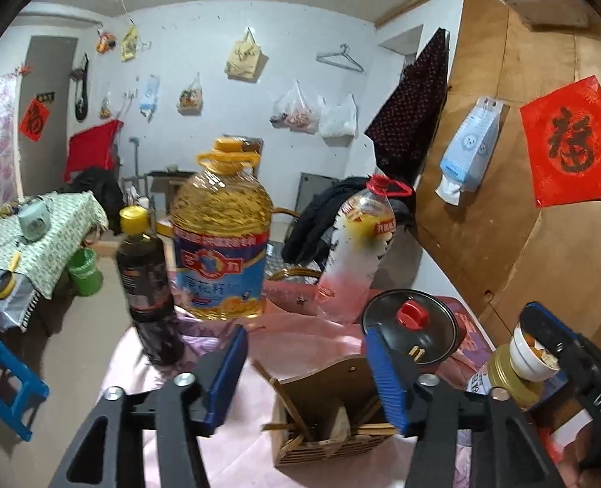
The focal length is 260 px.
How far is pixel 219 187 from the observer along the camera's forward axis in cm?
35.1

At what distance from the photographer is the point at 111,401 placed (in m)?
0.056

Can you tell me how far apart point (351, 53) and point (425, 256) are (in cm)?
193.8

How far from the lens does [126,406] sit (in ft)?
0.190

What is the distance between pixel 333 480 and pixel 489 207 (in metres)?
0.833

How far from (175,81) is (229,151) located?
223.1 centimetres

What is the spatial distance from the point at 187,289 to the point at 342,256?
0.273 meters

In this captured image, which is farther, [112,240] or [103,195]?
[112,240]

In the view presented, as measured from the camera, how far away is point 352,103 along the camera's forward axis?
6.570 ft

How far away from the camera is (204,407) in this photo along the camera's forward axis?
66 millimetres

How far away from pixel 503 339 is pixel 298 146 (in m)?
2.172

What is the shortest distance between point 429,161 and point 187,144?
2.049 metres

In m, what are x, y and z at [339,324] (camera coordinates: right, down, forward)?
(0.079, 0.162, 0.498)

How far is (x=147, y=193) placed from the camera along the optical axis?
6.741 feet

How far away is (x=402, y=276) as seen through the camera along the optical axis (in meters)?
1.146

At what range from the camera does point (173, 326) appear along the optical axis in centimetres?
35.1

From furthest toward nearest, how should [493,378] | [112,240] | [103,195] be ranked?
[112,240] → [103,195] → [493,378]

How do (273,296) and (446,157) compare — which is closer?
(273,296)

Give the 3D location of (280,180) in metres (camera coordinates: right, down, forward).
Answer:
(-0.189, -0.611, 2.412)

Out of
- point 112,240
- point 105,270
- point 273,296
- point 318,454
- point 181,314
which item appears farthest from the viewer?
point 112,240

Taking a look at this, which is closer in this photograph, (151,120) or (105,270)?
(105,270)

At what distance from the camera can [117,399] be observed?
5.8 centimetres

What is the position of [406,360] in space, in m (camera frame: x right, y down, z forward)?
(0.044, 0.047, 0.091)
